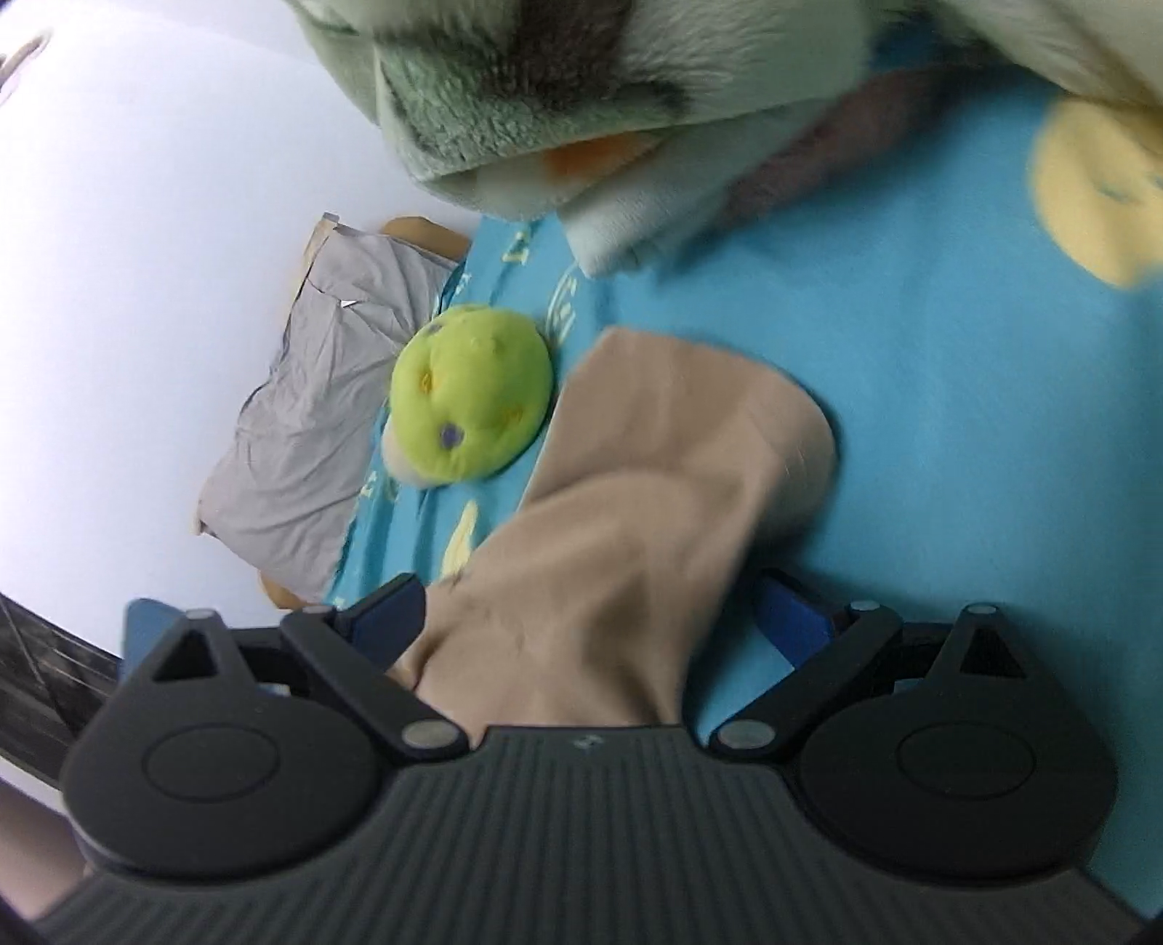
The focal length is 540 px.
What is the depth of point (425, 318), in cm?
88.3
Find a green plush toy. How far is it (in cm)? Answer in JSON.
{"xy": [470, 395], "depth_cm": 34.1}
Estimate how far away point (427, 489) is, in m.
0.48
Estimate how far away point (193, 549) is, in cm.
100.6
